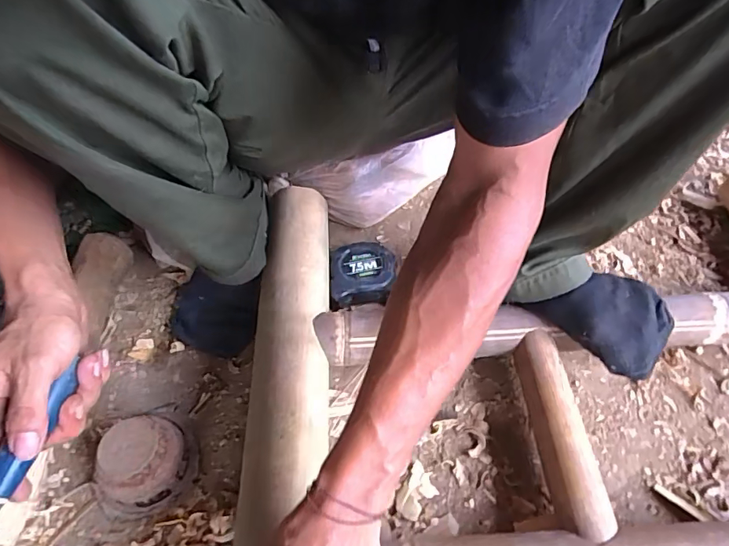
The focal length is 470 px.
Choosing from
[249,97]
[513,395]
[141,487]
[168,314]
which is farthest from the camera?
[168,314]

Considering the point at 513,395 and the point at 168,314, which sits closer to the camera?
the point at 513,395

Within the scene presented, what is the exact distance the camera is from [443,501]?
1.492ft

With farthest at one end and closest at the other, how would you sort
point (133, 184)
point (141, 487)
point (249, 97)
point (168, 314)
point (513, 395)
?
point (168, 314) > point (513, 395) > point (141, 487) > point (249, 97) > point (133, 184)

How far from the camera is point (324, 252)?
0.58 m

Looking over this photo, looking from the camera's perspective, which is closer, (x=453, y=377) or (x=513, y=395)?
(x=453, y=377)

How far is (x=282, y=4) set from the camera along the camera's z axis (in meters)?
0.29

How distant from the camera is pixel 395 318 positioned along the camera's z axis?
1.060 feet

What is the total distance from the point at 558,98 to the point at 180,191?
0.26m

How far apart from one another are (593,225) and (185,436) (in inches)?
17.61

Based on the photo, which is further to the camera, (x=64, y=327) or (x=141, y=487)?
(x=141, y=487)

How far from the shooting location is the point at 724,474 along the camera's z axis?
18.11 inches

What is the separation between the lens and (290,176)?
2.139 feet

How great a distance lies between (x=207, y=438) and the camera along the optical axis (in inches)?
19.42

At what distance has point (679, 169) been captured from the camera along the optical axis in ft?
1.18

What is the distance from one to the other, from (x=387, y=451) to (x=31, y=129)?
10.55 inches

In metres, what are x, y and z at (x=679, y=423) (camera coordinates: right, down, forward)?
(0.328, 0.157, 0.493)

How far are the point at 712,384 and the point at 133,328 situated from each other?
0.67 metres

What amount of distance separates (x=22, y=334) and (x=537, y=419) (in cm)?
43.0

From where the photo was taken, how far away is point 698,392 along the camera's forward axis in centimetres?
51.2

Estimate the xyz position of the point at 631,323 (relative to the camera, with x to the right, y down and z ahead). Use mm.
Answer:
(255, 48, 451)

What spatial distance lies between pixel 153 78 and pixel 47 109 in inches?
1.99

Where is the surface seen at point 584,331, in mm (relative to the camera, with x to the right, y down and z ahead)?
(215, 57, 462)
